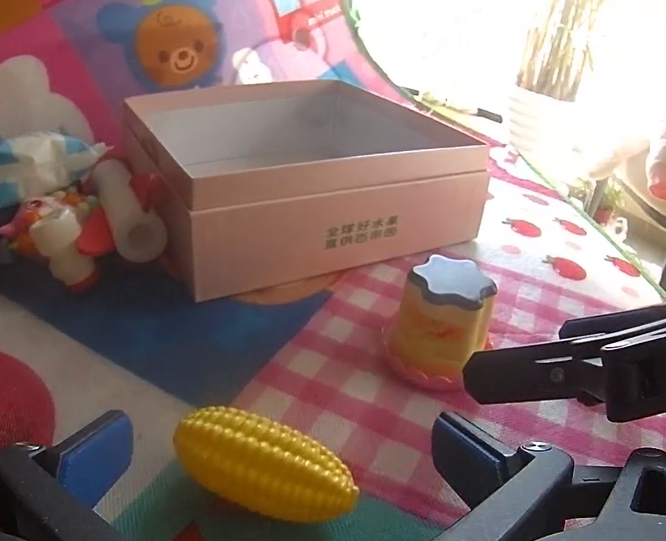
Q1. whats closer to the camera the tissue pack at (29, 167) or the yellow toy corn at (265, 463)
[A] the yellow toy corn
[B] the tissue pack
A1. A

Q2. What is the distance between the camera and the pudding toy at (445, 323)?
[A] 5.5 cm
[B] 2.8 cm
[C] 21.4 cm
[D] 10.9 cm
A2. C

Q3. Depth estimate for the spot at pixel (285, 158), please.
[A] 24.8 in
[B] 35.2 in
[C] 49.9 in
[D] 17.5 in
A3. D

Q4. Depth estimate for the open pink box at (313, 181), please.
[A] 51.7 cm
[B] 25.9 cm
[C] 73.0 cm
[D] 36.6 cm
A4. B

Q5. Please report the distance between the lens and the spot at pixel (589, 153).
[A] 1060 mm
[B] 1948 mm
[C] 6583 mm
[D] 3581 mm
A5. A

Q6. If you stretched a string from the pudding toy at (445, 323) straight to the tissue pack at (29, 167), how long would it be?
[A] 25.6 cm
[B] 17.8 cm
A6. A

